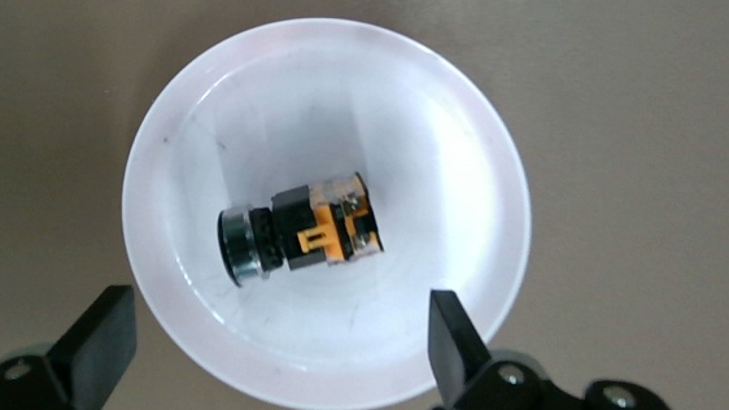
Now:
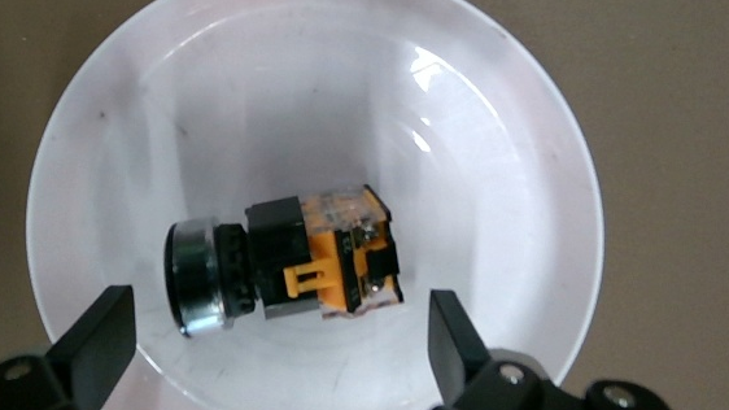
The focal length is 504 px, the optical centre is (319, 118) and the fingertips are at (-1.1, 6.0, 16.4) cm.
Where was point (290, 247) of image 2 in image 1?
[302, 219]
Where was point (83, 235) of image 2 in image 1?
[161, 225]
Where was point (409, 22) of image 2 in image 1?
[373, 55]
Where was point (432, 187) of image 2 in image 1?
[404, 169]
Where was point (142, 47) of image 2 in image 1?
[188, 91]
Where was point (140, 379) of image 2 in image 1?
[212, 330]
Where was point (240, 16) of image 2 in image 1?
[254, 61]
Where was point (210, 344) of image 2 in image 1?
[257, 296]
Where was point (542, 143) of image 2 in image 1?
[481, 131]
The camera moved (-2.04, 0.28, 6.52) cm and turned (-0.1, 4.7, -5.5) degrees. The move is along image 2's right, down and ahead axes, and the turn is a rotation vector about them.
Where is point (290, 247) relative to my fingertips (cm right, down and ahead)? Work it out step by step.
Match in image 1: (302, 219)
Lens distortion: small
With the camera's turn undone = (302, 219) rotated by (0.1, -4.7, 5.5) degrees = (251, 215)
Disparity in x = 251 − 290 = -39 px
Pixels from centre = 251 − 319 = -68 px
Depth = (focal length × move right − pixels from centre × move ahead) ÷ disparity = (504 × (-2.04) − (-68) × 6.52) ÷ (-39) = (-1028.16 − (-443.36)) ÷ (-39) = -584.8 ÷ (-39) = 15.0 cm
Right of the camera = (x − centre x) × depth ÷ focal length = (290 − 319) × 15.0 ÷ 504 = -0.9 cm
Down from the camera = (y − centre y) × depth ÷ focal length = (247 − 118) × 15.0 ÷ 504 = 3.8 cm
Offset = (right, down, depth) − fingertips = (-0.9, 3.8, 15.0) − (-1.1, 6.0, 16.4) = (0.2, -2.2, -1.4) cm
If I closed now, would that point be between the fingertips? no
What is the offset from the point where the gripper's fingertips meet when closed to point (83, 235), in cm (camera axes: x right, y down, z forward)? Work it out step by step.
Match in image 1: (161, 225)
Lens distortion: small
With the camera's turn undone = (161, 225) rotated by (0.1, -4.7, 5.5) degrees = (104, 209)
Disparity in y = 209 − 235 = -26 px
Pixels from centre = 209 − 118 = 91 px
Depth = (focal length × move down − pixels from centre × move ahead) ÷ disparity = (504 × 0.28 − 91 × 6.52) ÷ (-26) = (141.12 − 593.32) ÷ (-26) = -452.2 ÷ (-26) = 17.4 cm
Right of the camera = (x − centre x) × depth ÷ focal length = (83 − 319) × 17.4 ÷ 504 = -8.1 cm
Down from the camera = (y − centre y) × depth ÷ focal length = (235 − 118) × 17.4 ÷ 504 = 4.0 cm
Offset = (right, down, depth) − fingertips = (-8.1, 4.0, 17.4) − (-1.1, 6.0, 16.4) = (-7.0, -2.0, 1.0) cm
If I closed now, would that point be between the fingertips? no
